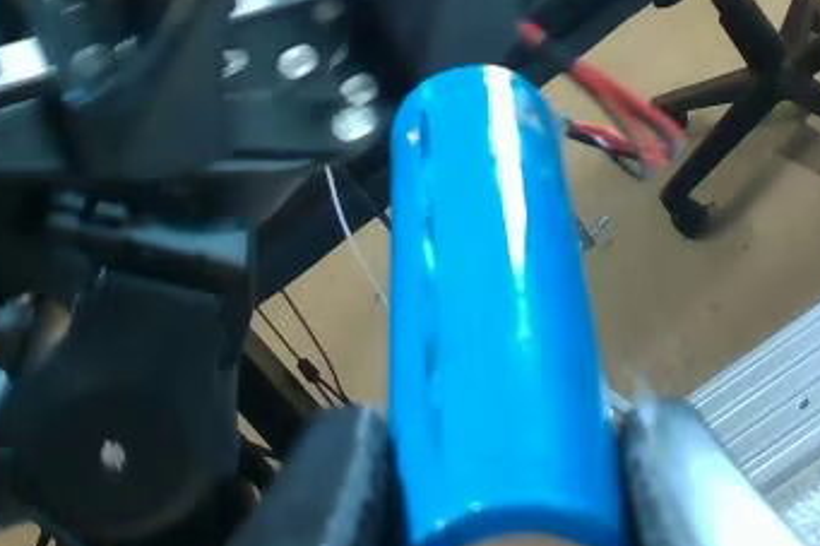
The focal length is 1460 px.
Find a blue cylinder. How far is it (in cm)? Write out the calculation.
Position in the image: (498, 410)
Endpoints: (391, 355), (597, 350)
Span in the image = √((597 - 391)² + (355 - 350)²) = 206 px
Physical span ≈ 1.4 cm
Depth = focal length · physical span / span in the image = 1460 · 1.4 / 206 = 9.9 cm
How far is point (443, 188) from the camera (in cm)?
11.7
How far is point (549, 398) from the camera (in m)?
0.092
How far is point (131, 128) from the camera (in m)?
0.241
